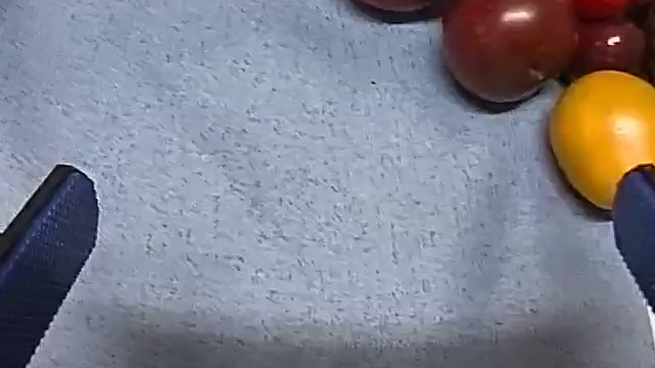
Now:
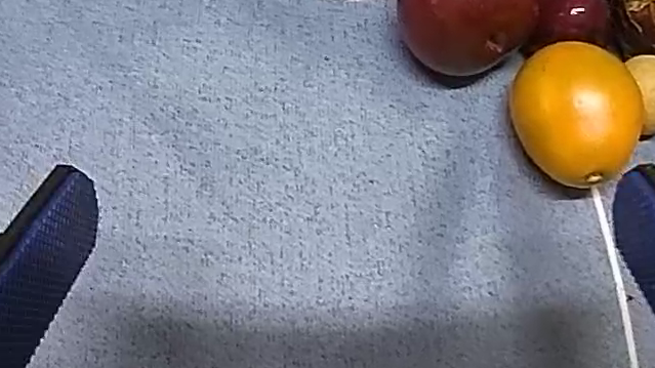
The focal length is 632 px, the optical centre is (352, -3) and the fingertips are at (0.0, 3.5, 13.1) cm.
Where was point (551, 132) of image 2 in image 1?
[591, 157]
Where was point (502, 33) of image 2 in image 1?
[544, 61]
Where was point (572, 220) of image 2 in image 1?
[606, 241]
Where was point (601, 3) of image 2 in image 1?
[636, 33]
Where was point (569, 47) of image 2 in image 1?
[607, 76]
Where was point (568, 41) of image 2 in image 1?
[605, 70]
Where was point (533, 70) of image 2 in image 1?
[574, 97]
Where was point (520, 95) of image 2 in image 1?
[561, 121]
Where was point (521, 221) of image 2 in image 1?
[560, 242]
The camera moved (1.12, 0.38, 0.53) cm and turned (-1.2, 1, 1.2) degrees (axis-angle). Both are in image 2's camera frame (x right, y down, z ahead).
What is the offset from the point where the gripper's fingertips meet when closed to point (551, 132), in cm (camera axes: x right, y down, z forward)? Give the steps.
Match in image 1: (591, 157)
Lens distortion: too large to triangulate
Depth by eye ~ 15.1 cm
Right of the camera ~ 5.0 cm
Down from the camera ~ 3.4 cm
From the fingertips = (right, down, depth) - fingertips = (5.0, 3.4, 15.1) - (0.0, 3.5, 13.1) = (5.0, -0.1, 2.0) cm
Is that point where the fingertips would close? no
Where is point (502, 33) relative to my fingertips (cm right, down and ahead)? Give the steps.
Match in image 1: (544, 61)
Lens distortion: too large to triangulate
Depth by eye ~ 17.1 cm
Right of the camera = (x - centre x) * depth / focal length = (502 - 352) * 17.1 / 632 = 4.1 cm
Down from the camera = (y - centre y) * depth / focal length = (33 - (-3)) * 17.1 / 632 = 1.0 cm
From the fingertips = (right, down, depth) - fingertips = (4.1, 1.0, 17.1) - (0.0, 3.5, 13.1) = (4.1, -2.5, 4.0) cm
Is that point where the fingertips would close? no
